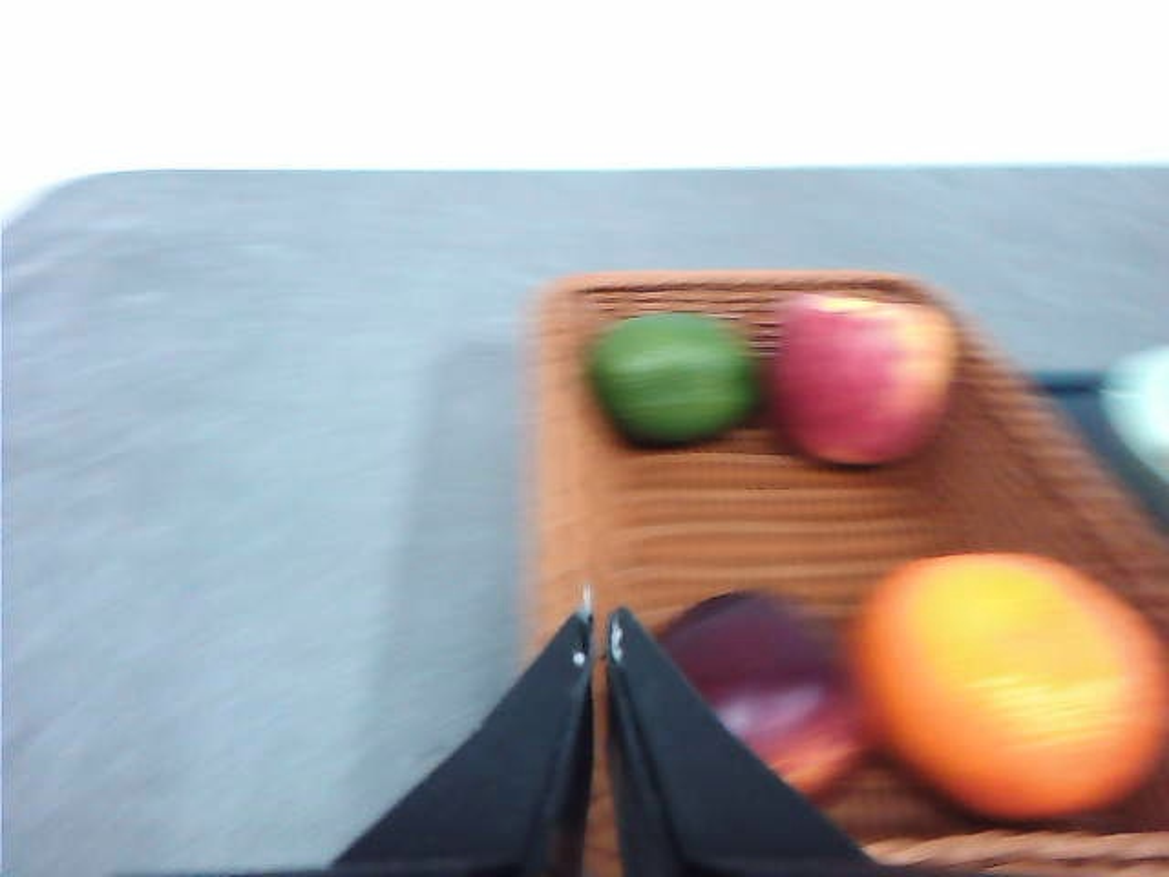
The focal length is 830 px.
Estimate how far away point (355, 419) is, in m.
0.419
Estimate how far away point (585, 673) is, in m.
0.104
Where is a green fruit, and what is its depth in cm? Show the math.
Position in the image: (671, 375)
Edge pixels: (598, 395), (751, 357)
Size in pixels = √((751 − 598)² + (395 − 357)²) = 158 px
True size ≈ 6.9 cm
Distance = focal length × true size / size in pixels = 830 × 6.9 / 158 = 36.2 cm
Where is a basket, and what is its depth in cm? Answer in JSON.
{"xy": [671, 528], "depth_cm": 34.0}
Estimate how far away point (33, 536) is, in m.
0.349
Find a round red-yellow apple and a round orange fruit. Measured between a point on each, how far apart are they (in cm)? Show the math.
Round red-yellow apple: pixel (863, 366), depth ≈ 33.1 cm
Round orange fruit: pixel (1012, 680), depth ≈ 21.5 cm
Gap across the image ≈ 9.1 cm
Depth gap = 33.1 − 21.5 = 11.6 cm
Straight-line distance = √(gap across the image² + depth gap²) = √(9.1² + 11.6²) = 14.7 cm
